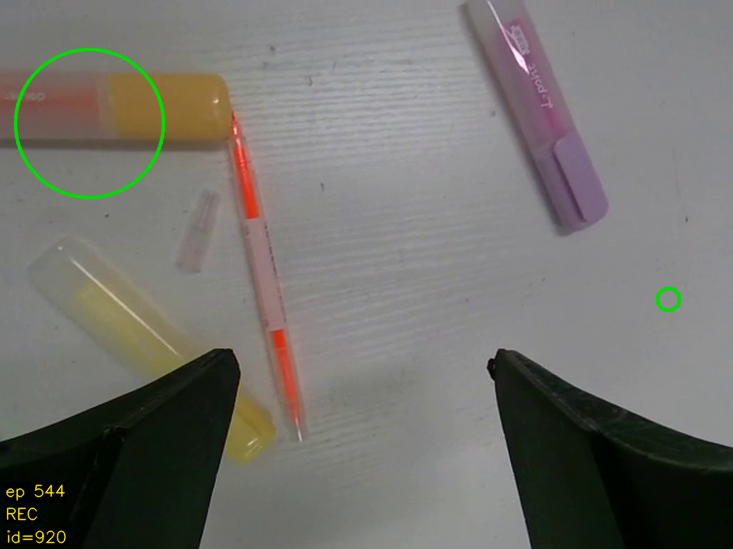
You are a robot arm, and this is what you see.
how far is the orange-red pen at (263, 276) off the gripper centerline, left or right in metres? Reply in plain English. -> Looks like 0.046 meters to the left.
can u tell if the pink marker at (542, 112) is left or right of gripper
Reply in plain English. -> Right, no doubt.
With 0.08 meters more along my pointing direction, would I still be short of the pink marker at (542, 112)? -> yes
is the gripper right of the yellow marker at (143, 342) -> yes
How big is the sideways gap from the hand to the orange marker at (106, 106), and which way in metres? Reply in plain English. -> 0.095 meters to the left or so.
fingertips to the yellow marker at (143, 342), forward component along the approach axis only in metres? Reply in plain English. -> 0.030 meters or so.
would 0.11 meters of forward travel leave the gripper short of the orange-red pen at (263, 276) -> no
